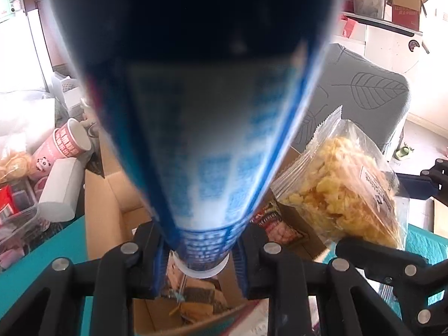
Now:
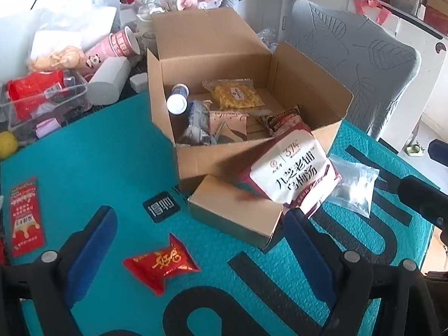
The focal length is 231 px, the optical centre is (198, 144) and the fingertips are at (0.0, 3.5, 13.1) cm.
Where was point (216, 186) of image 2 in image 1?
out of view
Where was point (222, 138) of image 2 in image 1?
[188, 291]
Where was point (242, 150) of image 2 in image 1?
[212, 321]
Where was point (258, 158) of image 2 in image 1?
[233, 327]
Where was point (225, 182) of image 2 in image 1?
out of view
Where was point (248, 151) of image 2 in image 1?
[220, 320]
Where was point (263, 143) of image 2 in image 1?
[237, 310]
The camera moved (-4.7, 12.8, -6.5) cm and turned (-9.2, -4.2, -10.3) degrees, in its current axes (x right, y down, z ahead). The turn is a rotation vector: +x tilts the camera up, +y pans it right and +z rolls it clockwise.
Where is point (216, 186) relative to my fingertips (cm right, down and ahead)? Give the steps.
Match in image 1: out of view, so can't triangulate
Depth ≈ 26.7 cm
Right of the camera = (x − centre x) × depth / focal length = (216 − 198) × 26.7 / 231 = 2.1 cm
Down from the camera = (y − centre y) × depth / focal length = (186 − 144) × 26.7 / 231 = 4.9 cm
Offset = (right, down, depth) − fingertips = (2.1, 4.9, 26.7) − (0.0, 3.5, 13.1) = (2.1, 1.4, 13.6) cm
Between the fingers? no
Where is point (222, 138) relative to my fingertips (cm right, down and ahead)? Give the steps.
Match in image 1: (188, 291)
Lens distortion: too large to triangulate
Depth ≈ 31.2 cm
Right of the camera = (x − centre x) × depth / focal length = (222 − 198) × 31.2 / 231 = 3.2 cm
Down from the camera = (y − centre y) × depth / focal length = (138 − 144) × 31.2 / 231 = -0.8 cm
Offset = (right, down, depth) − fingertips = (3.2, -0.8, 31.2) − (0.0, 3.5, 13.1) = (3.2, -4.3, 18.1) cm
Between the fingers? no
